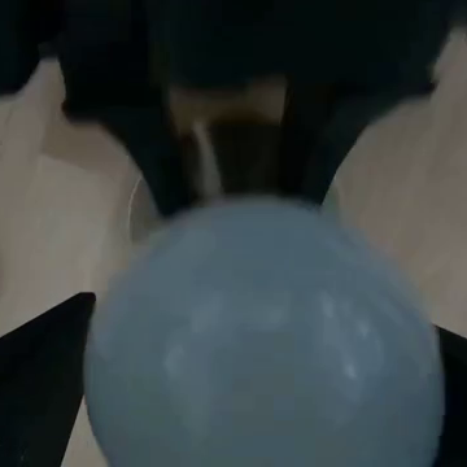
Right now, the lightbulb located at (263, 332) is 0.044m from the gripper tips.
